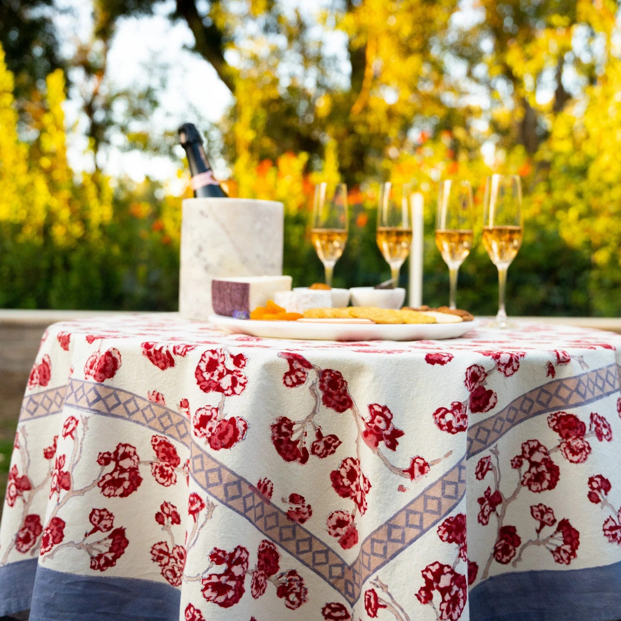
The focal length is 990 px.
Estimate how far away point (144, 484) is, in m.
1.119
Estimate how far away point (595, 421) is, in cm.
110.3
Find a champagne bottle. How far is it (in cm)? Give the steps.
Position in the image: (199, 164)
Edges: (184, 123), (212, 197)
Apparent size = √((212 − 184)² + (197 − 123)²) = 79 px
Real size ≈ 12.5 cm
Distance = focal length × real size ÷ apparent size = 990 × 12.5 ÷ 79 = 156.6 cm
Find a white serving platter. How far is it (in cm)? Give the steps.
Position in the image: (341, 330)
Edges: (209, 320), (472, 328)
Apparent size = √((472 − 209)² + (328 − 320)²) = 263 px
Real size ≈ 30.8 cm
Distance = focal length × real size ÷ apparent size = 990 × 30.8 ÷ 263 = 115.9 cm
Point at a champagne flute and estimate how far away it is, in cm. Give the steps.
Position in the image: (501, 229)
Edges: (500, 327), (503, 174)
Apparent size = √((503 − 500)² + (327 − 174)²) = 153 px
Real size ≈ 21.0 cm
Distance = focal length × real size ÷ apparent size = 990 × 21.0 ÷ 153 = 135.9 cm
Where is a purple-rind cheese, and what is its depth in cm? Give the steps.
Position in the image: (245, 293)
Edges: (211, 302), (290, 282)
Apparent size = √((290 − 211)² + (302 − 282)²) = 81 px
Real size ≈ 10.7 cm
Distance = focal length × real size ÷ apparent size = 990 × 10.7 ÷ 81 = 130.8 cm
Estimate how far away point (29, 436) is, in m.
1.226
